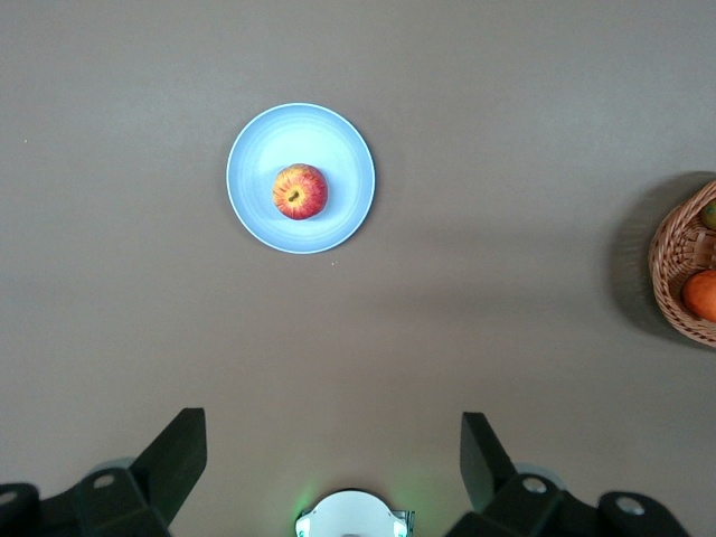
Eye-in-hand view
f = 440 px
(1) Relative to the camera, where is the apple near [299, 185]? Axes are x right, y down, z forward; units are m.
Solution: (-0.078, -0.111, 0.546)
